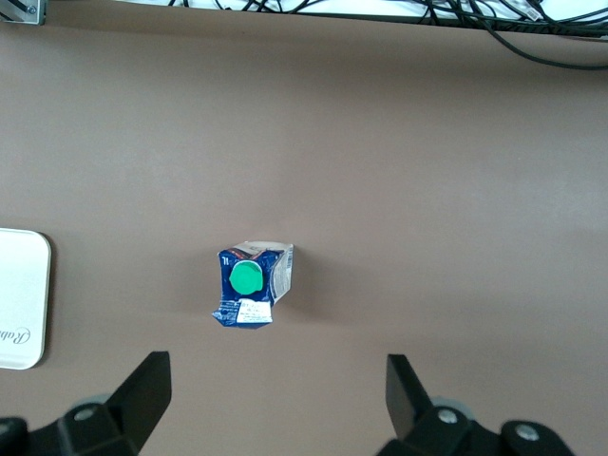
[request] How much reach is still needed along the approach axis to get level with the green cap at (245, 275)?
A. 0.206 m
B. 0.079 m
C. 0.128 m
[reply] A.
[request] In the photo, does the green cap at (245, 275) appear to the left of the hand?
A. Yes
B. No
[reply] A.
